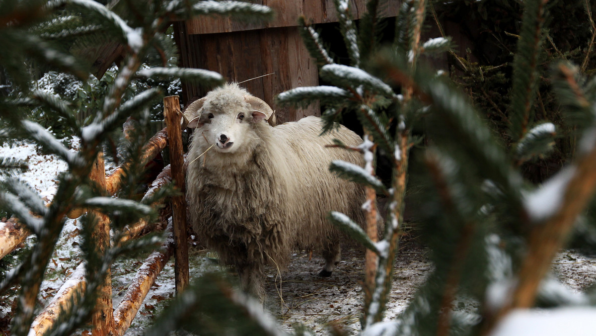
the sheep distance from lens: 272 cm
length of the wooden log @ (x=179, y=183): 84 cm
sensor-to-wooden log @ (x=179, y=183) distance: 287 cm
